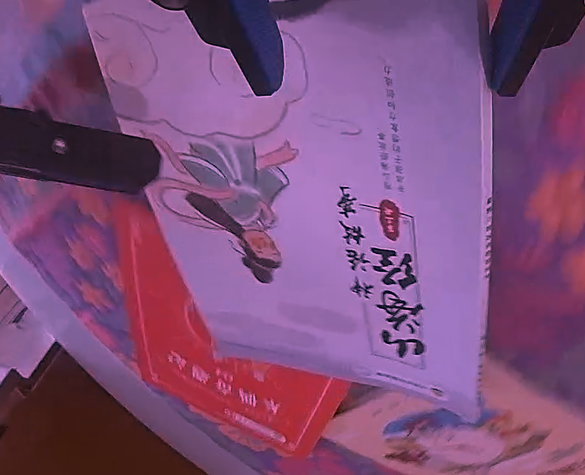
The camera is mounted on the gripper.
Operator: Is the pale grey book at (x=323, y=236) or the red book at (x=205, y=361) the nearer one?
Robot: the pale grey book
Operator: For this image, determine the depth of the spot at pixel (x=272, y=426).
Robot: approx. 35.4 centimetres
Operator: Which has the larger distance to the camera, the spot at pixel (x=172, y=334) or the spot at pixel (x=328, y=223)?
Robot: the spot at pixel (x=172, y=334)
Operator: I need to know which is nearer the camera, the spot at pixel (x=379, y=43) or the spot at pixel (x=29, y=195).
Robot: the spot at pixel (x=379, y=43)
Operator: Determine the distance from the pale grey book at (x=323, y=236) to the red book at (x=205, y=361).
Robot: approx. 18.3 centimetres
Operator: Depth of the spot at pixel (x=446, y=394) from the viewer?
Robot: approx. 21.9 centimetres
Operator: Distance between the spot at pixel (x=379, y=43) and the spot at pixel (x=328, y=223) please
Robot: approx. 7.7 centimetres
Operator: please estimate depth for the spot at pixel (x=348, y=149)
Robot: approx. 15.5 centimetres
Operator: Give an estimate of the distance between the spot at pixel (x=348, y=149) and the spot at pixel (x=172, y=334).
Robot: approx. 21.9 centimetres
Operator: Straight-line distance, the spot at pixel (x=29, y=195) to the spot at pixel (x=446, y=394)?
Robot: approx. 30.2 centimetres
